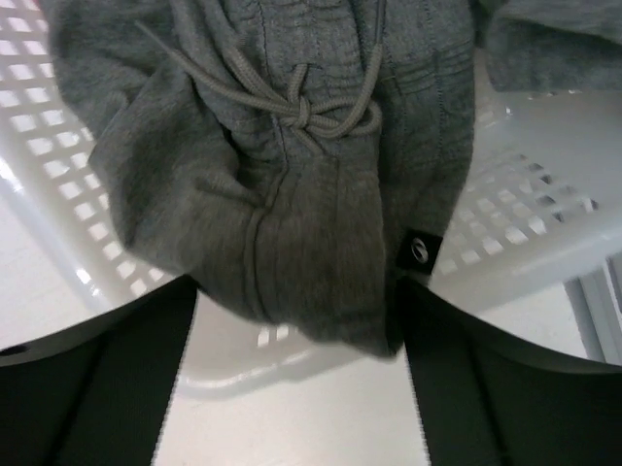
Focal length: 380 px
Q1. What's the camera depth reading for the white slatted basket at pixel (529, 228)? Give it in metres. Answer in a sentence.
A1. The distance from the camera to the white slatted basket at pixel (529, 228) is 0.163 meters.

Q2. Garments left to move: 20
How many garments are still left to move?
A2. There are 20 garments left to move.

Q3. Taking depth into account, what's the distance between the small black label at pixel (421, 249) and the grey shorts at pixel (293, 204)? Give it in metres. Answer in a sentence.
A3. The distance from the small black label at pixel (421, 249) to the grey shorts at pixel (293, 204) is 0.057 meters.

Q4. Find the depth of the grey shorts at pixel (293, 204). Give it in metres. Answer in a sentence.
A4. The range from the camera to the grey shorts at pixel (293, 204) is 0.153 meters.

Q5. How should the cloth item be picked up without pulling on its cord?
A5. Grip a fold of the fabric

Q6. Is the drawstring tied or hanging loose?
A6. The drawstring is tied in a bow.

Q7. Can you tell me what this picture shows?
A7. A gripper's two dark fingers are at a grey garment with a drawstring, which lies in a white plastic basket with holes in its sides.

